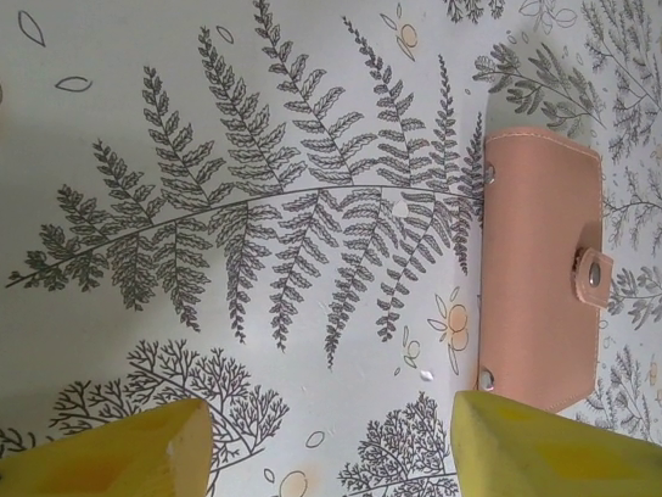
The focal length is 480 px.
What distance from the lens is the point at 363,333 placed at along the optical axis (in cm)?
14.7

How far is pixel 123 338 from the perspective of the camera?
0.104 meters

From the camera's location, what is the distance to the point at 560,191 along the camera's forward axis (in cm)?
17.8

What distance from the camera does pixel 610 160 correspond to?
0.250 metres

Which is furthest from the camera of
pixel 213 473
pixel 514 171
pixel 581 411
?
pixel 581 411

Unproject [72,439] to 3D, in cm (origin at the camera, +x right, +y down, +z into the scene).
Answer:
(-4.1, 3.0, 7.3)

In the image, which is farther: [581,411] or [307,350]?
[581,411]

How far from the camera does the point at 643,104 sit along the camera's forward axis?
275 millimetres

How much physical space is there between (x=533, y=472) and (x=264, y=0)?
0.399 ft

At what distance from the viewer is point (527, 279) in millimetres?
166

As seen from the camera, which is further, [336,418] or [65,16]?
[336,418]

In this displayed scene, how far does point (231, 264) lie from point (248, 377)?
30mm

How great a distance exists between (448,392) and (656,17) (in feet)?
0.887

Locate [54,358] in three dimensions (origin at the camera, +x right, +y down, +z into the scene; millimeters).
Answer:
(-57, 23, 96)

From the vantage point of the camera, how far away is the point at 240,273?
0.121 meters

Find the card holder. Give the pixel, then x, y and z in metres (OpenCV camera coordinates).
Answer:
(542, 271), at (0.075, 0.008, 0.170)

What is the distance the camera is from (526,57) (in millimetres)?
200
